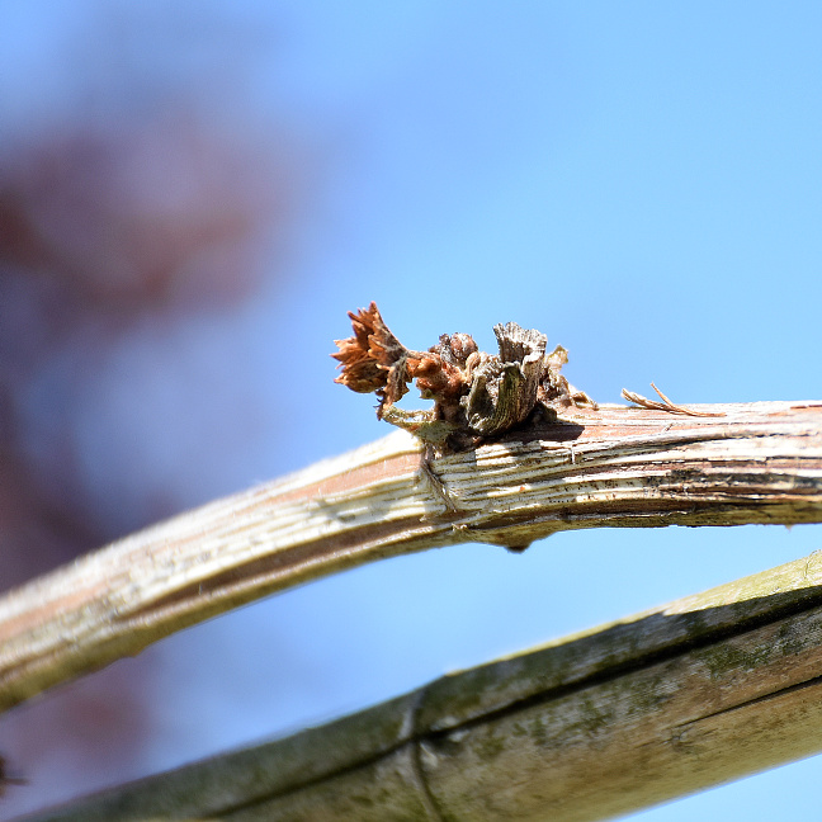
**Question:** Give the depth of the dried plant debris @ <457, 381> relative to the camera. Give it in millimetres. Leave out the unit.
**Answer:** 103

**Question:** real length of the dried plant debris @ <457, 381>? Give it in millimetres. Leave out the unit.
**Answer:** 20

